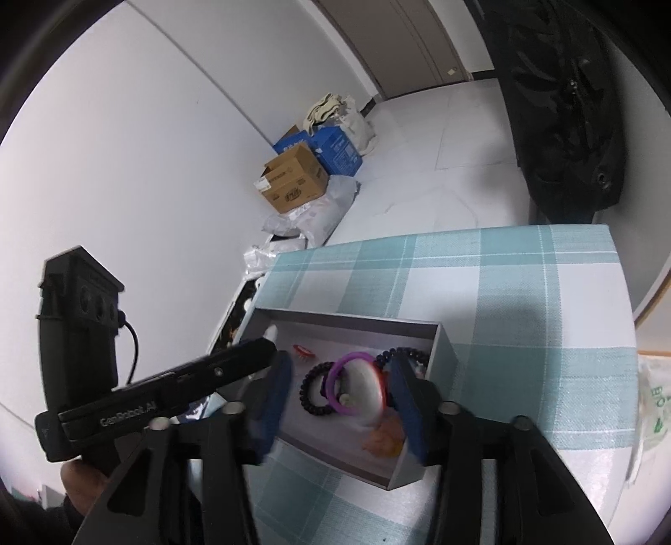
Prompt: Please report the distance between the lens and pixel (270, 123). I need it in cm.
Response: 115.8 cm

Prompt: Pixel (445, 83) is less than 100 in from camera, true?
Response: Yep

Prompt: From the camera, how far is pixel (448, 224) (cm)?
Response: 80.7 cm

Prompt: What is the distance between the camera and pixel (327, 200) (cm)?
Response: 107.8 cm

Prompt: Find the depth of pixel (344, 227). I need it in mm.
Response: 1092 mm

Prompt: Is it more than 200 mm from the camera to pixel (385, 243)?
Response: Yep

